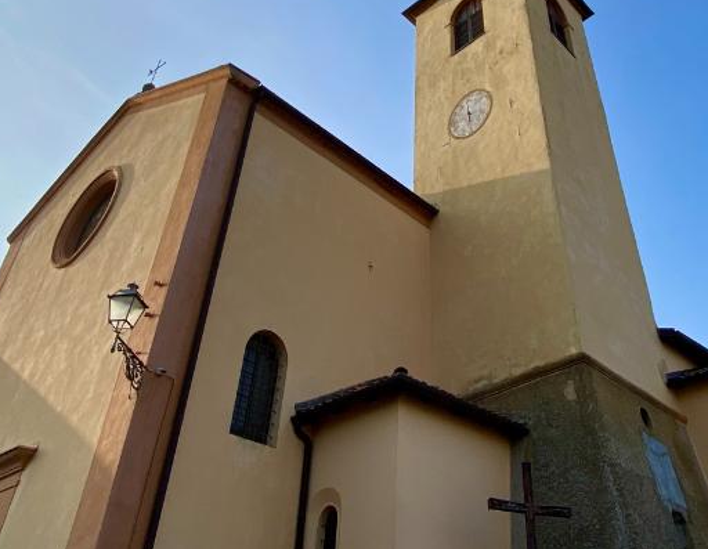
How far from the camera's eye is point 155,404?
28.9 ft

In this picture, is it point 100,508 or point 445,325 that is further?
point 445,325

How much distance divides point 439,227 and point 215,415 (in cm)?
670

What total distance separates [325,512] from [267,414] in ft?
4.71

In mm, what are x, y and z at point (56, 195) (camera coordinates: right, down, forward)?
(-5656, -1598, 15479)

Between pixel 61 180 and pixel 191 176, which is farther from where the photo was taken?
pixel 61 180

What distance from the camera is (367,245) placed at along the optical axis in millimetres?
12883

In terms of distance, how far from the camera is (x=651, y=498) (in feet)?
32.8

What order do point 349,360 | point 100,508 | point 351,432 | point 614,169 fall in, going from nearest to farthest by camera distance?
point 100,508, point 351,432, point 349,360, point 614,169

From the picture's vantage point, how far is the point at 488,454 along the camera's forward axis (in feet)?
34.1

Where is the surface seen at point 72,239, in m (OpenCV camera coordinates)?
(-4.70, -0.66, 13.69)

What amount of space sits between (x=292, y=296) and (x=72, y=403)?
2.96 meters

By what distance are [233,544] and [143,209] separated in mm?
4776

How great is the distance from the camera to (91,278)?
38.0 ft

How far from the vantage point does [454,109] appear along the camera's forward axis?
52.4 feet

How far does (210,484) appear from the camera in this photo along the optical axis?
9.11 meters

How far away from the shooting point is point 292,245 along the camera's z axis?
447 inches

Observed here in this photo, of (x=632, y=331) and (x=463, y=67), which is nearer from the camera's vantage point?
(x=632, y=331)

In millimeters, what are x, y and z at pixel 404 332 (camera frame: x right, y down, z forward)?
(900, 962, 12985)

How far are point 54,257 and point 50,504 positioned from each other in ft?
18.0

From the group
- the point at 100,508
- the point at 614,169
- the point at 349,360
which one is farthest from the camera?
the point at 614,169

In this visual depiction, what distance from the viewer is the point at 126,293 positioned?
8.57 meters

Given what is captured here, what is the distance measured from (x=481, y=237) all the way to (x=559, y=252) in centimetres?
198
